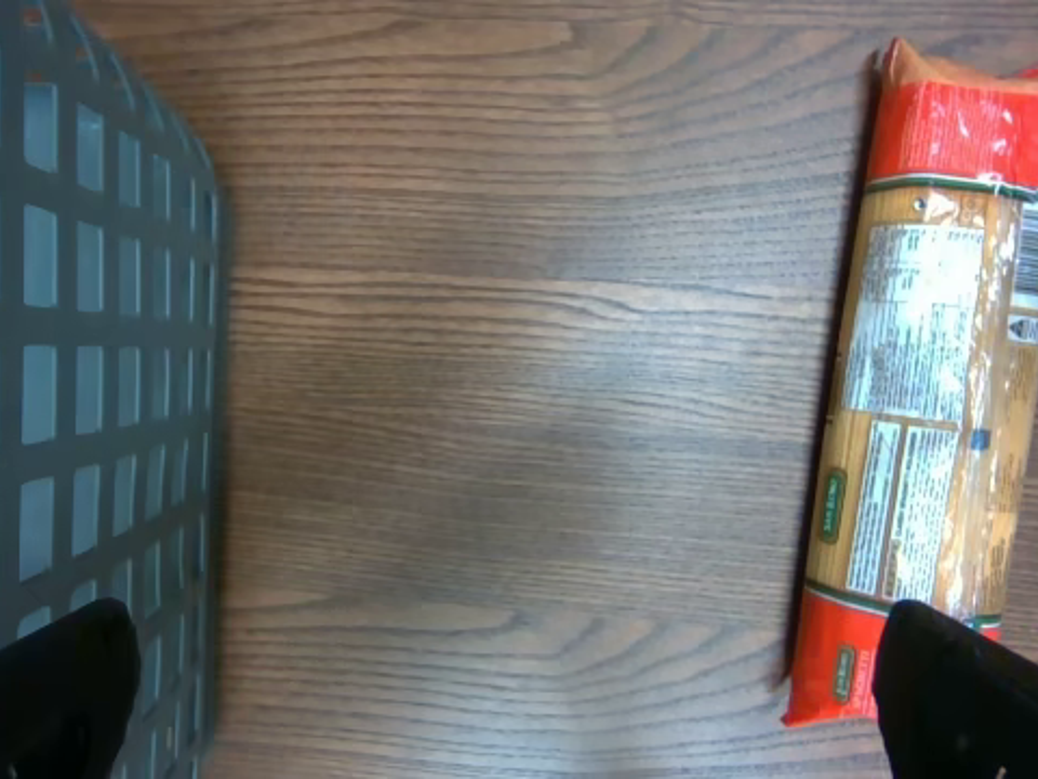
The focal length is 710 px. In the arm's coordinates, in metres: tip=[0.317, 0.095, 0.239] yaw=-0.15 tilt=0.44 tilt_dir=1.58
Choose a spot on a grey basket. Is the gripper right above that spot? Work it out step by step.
Grey basket: pixel (11, 271)
Going straight down, the gripper lands at: (530, 451)
Offset right in the picture ≈ -0.138 m
Offset up in the picture ≈ 0.064 m
Picture right, in the arm's axes = (cos(yaw), sin(yaw)) = (cos(-0.15), sin(-0.15)) = (0.989, -0.149)
Picture up, in the arm's axes = (-sin(yaw), cos(yaw)) = (0.149, 0.989)
Move = offset right · picture right + offset up · picture up = -0.138 · (0.989, -0.149) + 0.064 · (0.149, 0.989) = (-0.127, 0.084) m
Goal = tip + move = (0.317, 0.095) + (-0.127, 0.084) = (0.190, 0.179) m
Distance to move = √((-0.127)² + 0.084²) = 0.152 m
Lined up (within 0.02 m)? 0.152 ≥ 0.02, so no
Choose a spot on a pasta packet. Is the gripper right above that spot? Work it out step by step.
Pasta packet: pixel (982, 137)
Going straight down, the gripper lands at: (530, 451)
Offset right in the picture ≈ 0.189 m
Offset up in the picture ≈ 0.138 m
Picture right, in the arm's axes = (cos(yaw), sin(yaw)) = (cos(-0.15), sin(-0.15)) = (0.989, -0.149)
Picture up, in the arm's axes = (-sin(yaw), cos(yaw)) = (0.149, 0.989)
Move = offset right · picture right + offset up · picture up = 0.189 · (0.989, -0.149) + 0.138 · (0.149, 0.989) = (0.207, 0.108) m
Goal = tip + move = (0.317, 0.095) + (0.207, 0.108) = (0.524, 0.203) m
Distance to move = √(0.207² + 0.108²) = 0.233 m
Lined up (within 0.02 m)? 0.233 ≥ 0.02, so no
